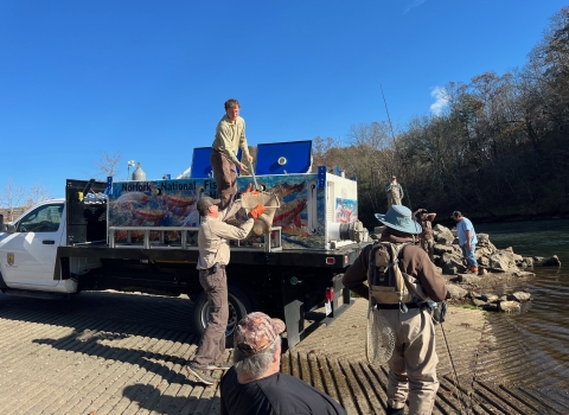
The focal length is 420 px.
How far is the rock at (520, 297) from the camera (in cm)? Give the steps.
Endpoints: (510, 295), (531, 295)
Real size ≈ 42.7 cm
Size in the image = 531 - 510 = 21 px
Distance from the camera = focal length * real size / size in the image = 420 * 42.7 / 21 = 854.0 cm
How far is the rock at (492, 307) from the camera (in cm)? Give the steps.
Endpoints: (482, 307), (499, 307)
Real size ≈ 31.5 cm
Size in the image = 499 - 482 = 17 px
Distance from the camera = focal length * real size / size in the image = 420 * 31.5 / 17 = 778.2 cm
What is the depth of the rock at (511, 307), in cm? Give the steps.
Endpoints: (499, 306), (520, 306)
Real size ≈ 40.2 cm
Size in the image = 520 - 499 = 21 px
Distance from the camera = focal length * real size / size in the image = 420 * 40.2 / 21 = 804.0 cm
